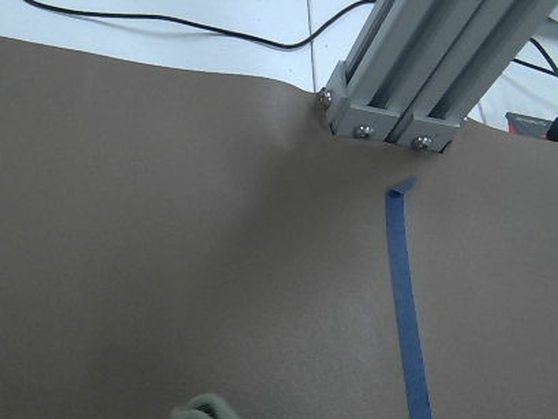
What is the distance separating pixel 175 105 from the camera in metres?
0.320

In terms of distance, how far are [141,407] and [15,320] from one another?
5.9cm

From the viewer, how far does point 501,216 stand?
345 mm

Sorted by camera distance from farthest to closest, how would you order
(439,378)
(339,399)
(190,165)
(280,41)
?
(280,41), (190,165), (439,378), (339,399)

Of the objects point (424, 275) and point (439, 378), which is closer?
point (439, 378)

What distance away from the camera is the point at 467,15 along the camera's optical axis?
0.898 feet

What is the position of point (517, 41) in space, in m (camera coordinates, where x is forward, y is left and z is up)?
(0.287, -0.103, 0.073)

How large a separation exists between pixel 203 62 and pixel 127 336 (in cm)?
29.8

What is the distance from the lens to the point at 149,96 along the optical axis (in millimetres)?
319

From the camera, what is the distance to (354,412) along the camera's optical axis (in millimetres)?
260

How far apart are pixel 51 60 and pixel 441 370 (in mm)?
237

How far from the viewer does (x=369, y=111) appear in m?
0.321

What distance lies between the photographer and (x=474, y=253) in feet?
1.068

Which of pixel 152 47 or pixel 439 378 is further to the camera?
pixel 152 47

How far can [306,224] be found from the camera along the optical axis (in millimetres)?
304

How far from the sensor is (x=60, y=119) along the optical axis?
0.967 ft

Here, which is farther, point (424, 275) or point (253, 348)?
point (424, 275)

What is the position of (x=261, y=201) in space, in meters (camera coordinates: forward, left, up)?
(0.304, 0.009, 0.004)

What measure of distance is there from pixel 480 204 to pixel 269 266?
0.128m

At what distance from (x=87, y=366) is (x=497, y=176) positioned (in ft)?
0.791

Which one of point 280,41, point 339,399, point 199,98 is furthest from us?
point 280,41

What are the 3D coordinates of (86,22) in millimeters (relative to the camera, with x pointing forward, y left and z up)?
(480, 149, 145)

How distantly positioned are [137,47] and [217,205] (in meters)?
0.238
